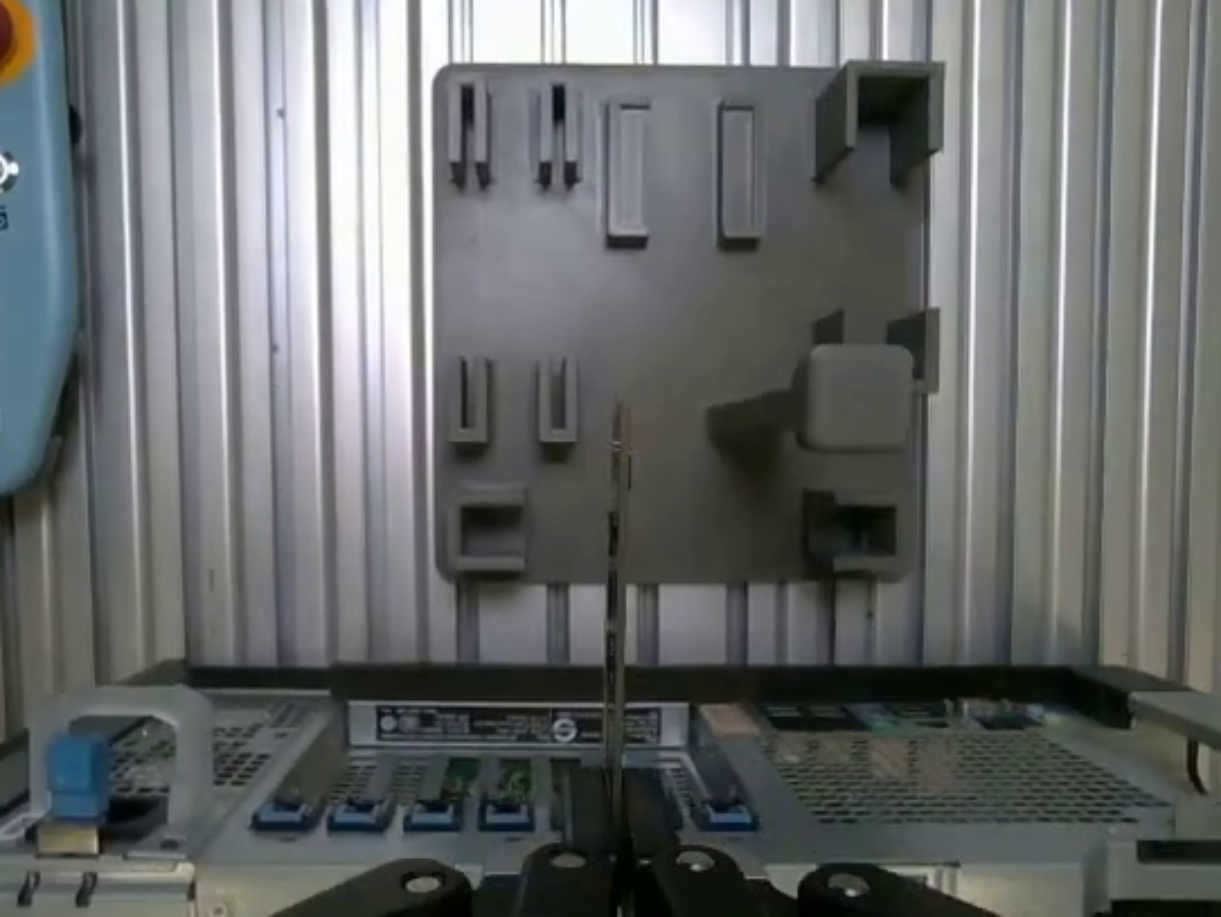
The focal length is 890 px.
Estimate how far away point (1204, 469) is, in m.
0.390
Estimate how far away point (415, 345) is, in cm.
37.8
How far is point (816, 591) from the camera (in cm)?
38.9
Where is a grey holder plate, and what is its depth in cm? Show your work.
Location: (658, 235)
Edge pixels: (685, 69), (688, 583)
Apparent size = √((688 - 685)² + (583 - 69)²) = 514 px
Real size ≈ 21.7 cm
Distance from the camera = focal length · real size / apparent size = 890 · 21.7 / 514 = 37.6 cm
